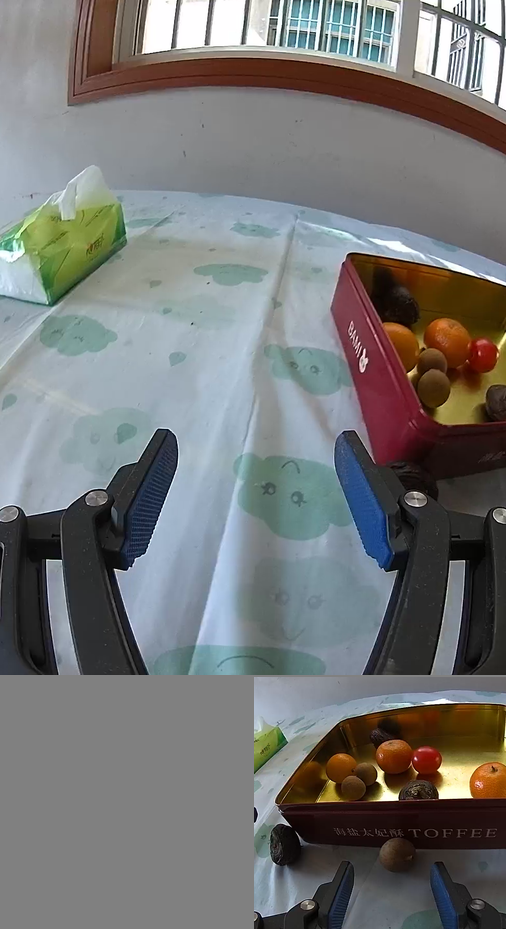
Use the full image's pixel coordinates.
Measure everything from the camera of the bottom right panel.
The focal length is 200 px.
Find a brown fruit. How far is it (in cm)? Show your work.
Position in the image: (397, 855)
Edges: (390, 871), (403, 838)
Size in the image = √((403 − 390)² + (871 − 838)²) = 35 px
Real size ≈ 2.4 cm
Distance = focal length × real size / size in the image = 200 × 2.4 / 35 = 13.7 cm
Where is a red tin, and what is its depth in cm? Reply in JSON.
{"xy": [425, 829], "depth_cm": 13.1}
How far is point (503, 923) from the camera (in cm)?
6.6
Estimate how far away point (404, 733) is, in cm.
26.0
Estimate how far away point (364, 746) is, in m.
0.282
